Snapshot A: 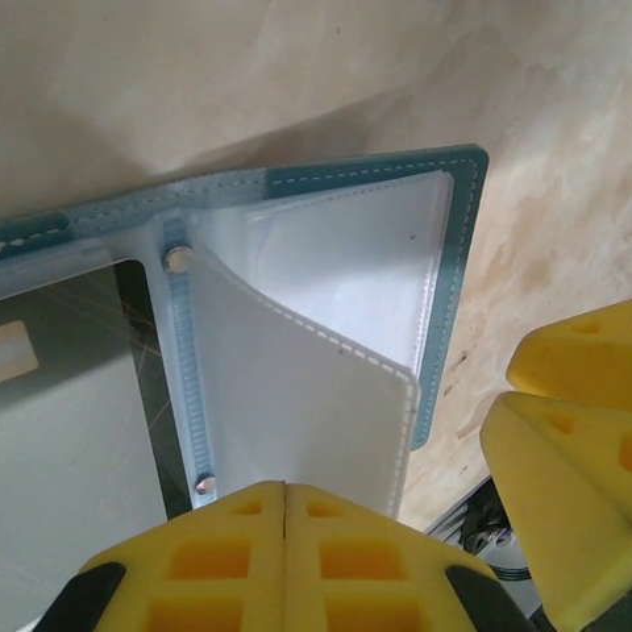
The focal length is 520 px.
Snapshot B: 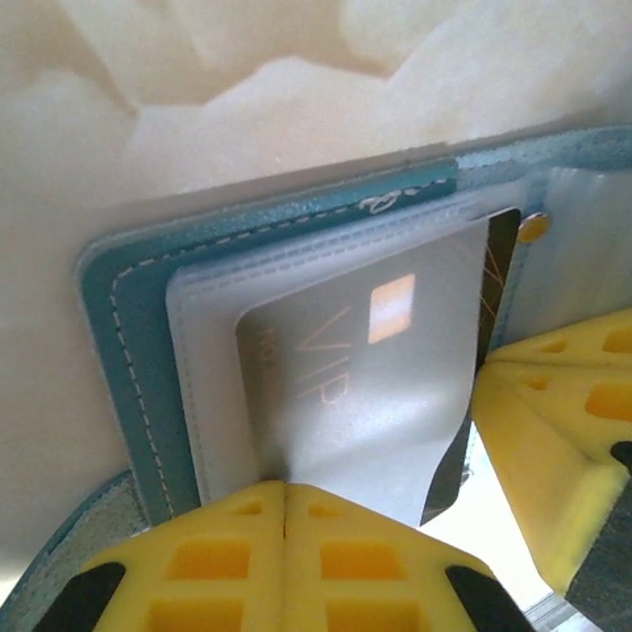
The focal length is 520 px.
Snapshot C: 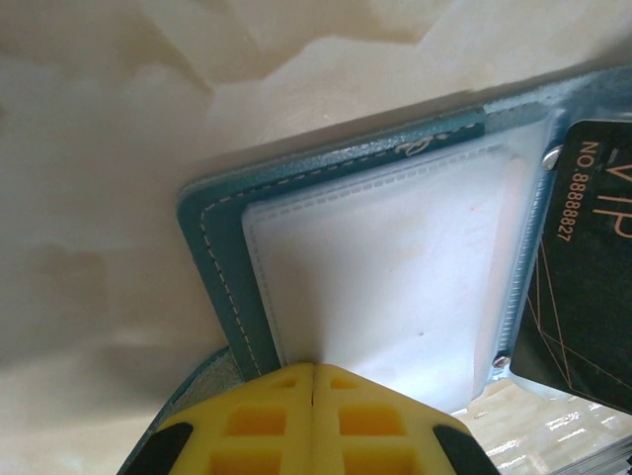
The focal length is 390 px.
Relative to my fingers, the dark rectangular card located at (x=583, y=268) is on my right.
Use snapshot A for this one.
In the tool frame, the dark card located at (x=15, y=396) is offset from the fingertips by 5 cm left, 2 cm up and 1 cm forward.
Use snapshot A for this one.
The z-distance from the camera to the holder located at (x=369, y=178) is 13 cm.
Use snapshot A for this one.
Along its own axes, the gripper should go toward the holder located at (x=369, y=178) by 2 cm right and 5 cm up.
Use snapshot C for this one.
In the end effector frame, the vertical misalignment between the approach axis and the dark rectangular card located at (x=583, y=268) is 3 cm up.
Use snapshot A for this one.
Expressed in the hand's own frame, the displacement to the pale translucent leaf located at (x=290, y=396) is 0 cm right, 2 cm up and 1 cm forward.
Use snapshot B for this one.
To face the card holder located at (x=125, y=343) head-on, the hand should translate 2 cm left and 4 cm up.
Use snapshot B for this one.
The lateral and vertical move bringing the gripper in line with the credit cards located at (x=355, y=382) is 1 cm right and 2 cm up.
